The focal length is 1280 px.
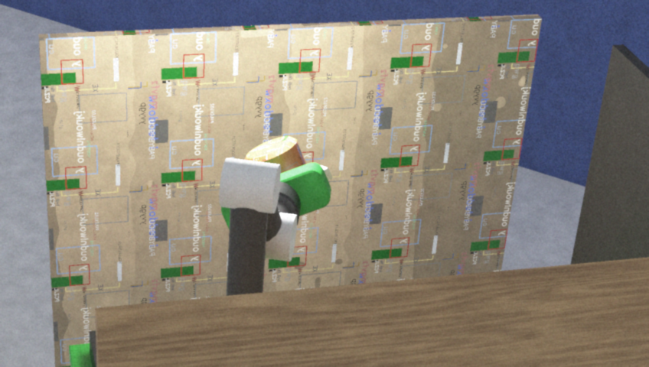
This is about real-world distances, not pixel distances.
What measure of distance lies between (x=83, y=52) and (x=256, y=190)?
789 millimetres

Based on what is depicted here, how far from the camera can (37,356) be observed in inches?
131.50

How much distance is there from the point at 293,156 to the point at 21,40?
11.130ft

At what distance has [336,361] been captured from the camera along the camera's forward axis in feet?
4.513

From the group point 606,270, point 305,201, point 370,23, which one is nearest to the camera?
point 606,270

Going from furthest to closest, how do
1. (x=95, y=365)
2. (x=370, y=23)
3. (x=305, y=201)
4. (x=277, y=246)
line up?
(x=370, y=23), (x=95, y=365), (x=305, y=201), (x=277, y=246)

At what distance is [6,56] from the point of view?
4.907 m

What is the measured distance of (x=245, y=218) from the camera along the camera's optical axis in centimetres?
159.9

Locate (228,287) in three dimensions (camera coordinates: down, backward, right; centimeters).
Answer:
(13.4, -165.7, -12.4)

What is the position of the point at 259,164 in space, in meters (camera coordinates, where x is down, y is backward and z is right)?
(-0.023, -1.591, -0.081)

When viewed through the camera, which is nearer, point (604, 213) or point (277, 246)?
point (277, 246)

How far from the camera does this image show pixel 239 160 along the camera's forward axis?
1.596m

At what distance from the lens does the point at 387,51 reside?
2.396 m

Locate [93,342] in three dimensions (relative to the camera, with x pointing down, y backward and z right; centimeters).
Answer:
(25.7, -208.3, -37.4)

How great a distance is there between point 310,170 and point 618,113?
616 millimetres

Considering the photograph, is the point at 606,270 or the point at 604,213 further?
the point at 604,213

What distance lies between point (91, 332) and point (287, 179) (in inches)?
20.27

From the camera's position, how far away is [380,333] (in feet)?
4.501

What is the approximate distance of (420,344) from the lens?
1393 millimetres

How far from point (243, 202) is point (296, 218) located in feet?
0.445

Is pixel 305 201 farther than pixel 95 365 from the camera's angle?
No

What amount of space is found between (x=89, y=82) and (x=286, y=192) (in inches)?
25.91

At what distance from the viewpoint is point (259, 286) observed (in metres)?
1.655
